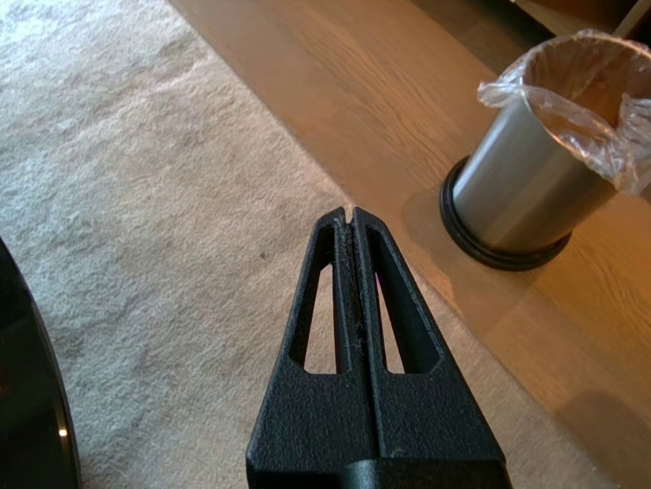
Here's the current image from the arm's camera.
1. Please tell me whether point (281, 114) or point (517, 160) is farther from the camera.
Point (281, 114)
2. Please tell me whether point (240, 275) or point (469, 122) is farther from the camera.
Point (469, 122)
3. Please tell me whether point (499, 49) or point (249, 222) is farther from the camera.
Point (499, 49)
4. How far away does point (123, 360) sit from the point where this was shot?
72.2 cm
5. What's the as-the-crow-flies distance from point (469, 122) to point (123, 360)?
75.3 cm
